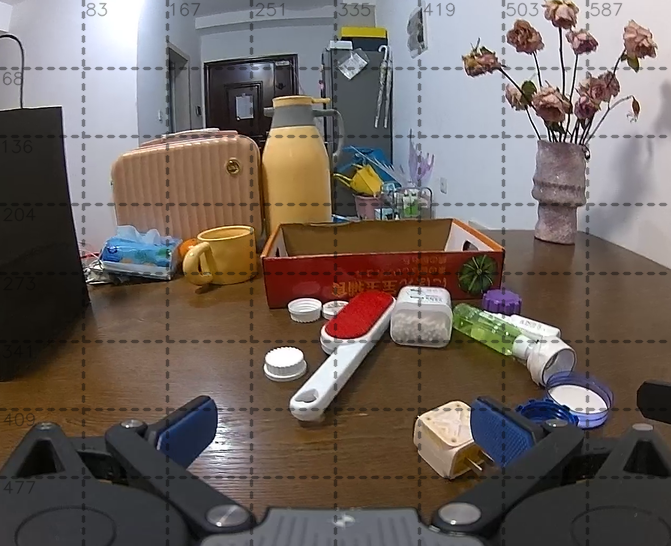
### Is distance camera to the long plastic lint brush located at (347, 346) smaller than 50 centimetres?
Yes

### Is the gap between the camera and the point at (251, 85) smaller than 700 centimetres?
Yes

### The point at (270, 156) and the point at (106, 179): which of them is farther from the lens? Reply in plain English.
My answer is the point at (106, 179).

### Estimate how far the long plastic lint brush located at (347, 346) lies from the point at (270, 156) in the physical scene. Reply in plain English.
Somewhere around 50.4 centimetres.

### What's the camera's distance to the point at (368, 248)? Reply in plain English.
Somewhere near 73.4 centimetres.

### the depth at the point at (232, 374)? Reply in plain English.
37.7 centimetres.

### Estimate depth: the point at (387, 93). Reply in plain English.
Roughly 310.5 centimetres.

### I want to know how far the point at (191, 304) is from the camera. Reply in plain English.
I'd say 55.2 centimetres.

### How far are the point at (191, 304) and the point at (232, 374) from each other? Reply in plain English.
My estimate is 21.3 centimetres.

